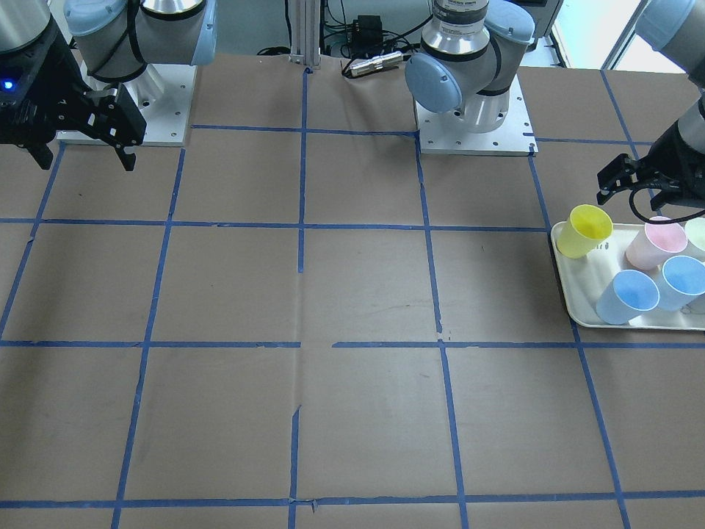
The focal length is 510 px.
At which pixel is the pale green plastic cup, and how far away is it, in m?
(704, 238), 0.939 m
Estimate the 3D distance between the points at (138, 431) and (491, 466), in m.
0.534
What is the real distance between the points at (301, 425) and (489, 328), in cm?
36.1
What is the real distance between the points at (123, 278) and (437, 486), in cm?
62.4
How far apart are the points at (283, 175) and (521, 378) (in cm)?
58.4
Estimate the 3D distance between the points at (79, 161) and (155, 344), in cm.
44.5
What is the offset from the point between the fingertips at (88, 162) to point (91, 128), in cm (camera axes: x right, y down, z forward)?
3.7, -1.8, -6.9
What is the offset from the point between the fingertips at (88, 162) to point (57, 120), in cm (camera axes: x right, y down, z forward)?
1.2, -2.2, -8.4
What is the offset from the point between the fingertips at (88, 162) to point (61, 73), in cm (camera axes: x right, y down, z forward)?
3.8, -5.1, -12.5
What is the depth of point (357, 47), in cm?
221.5
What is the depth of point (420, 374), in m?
0.836
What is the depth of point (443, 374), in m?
0.834
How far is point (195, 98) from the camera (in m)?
1.118
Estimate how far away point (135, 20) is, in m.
0.903
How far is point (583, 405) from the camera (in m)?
0.822
